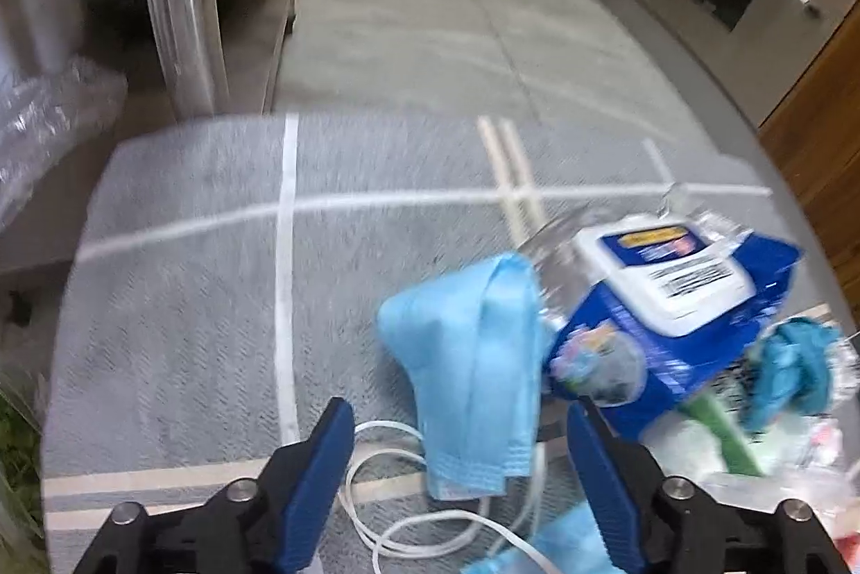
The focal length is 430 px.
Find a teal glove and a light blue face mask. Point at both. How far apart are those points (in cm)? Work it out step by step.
Teal glove: at (789, 372), depth ≈ 14.2 cm
Light blue face mask: at (474, 362), depth ≈ 12.7 cm
Difference across the image ≈ 13.8 cm
Depth difference = 14.2 - 12.7 = 1.5 cm
Distance = √(difference across the image² + depth difference²) = √(13.8² + 1.5²) = 13.9 cm
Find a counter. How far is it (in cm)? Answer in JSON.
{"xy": [188, 293], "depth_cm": 16.0}
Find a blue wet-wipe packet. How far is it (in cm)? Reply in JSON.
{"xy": [667, 314], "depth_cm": 14.5}
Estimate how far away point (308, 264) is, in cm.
18.0
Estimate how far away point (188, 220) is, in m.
0.174
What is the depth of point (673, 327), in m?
0.141
